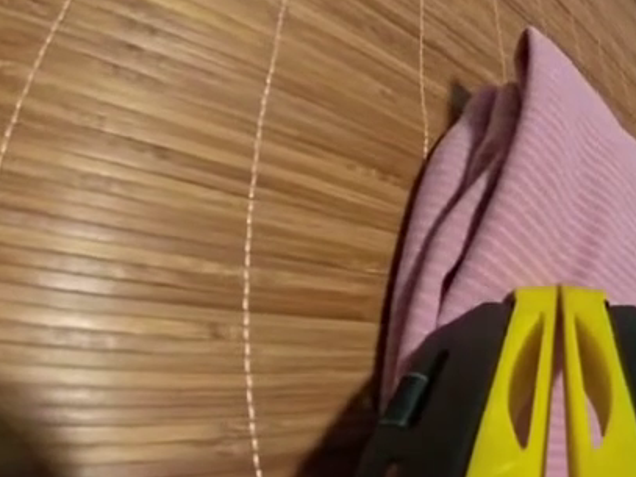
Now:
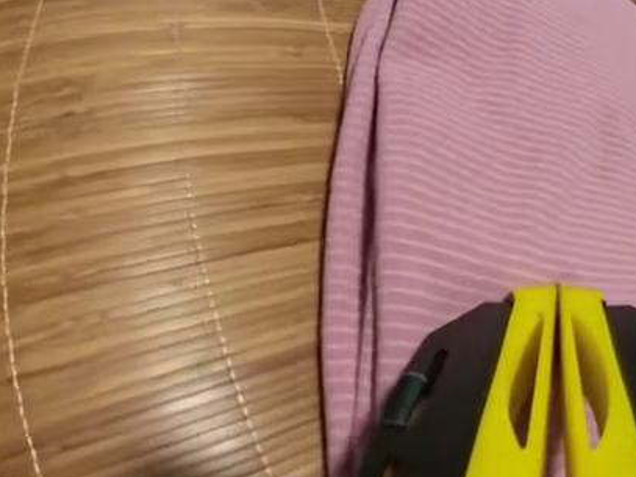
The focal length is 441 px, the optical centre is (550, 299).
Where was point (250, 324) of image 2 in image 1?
[288, 402]
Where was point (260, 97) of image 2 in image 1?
[347, 133]
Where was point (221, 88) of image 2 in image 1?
[310, 103]
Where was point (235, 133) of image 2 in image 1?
[313, 164]
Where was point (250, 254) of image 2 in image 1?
[302, 317]
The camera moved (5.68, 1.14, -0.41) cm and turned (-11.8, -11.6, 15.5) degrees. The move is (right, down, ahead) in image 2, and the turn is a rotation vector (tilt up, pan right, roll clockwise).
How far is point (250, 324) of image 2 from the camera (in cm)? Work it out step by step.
Match in image 1: (288, 402)
Lens distortion: too large to triangulate
Depth by eye ≈ 12.4 cm
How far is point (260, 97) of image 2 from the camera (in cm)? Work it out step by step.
Match in image 1: (347, 133)
Lens distortion: too large to triangulate
Depth by eye ≈ 14.5 cm
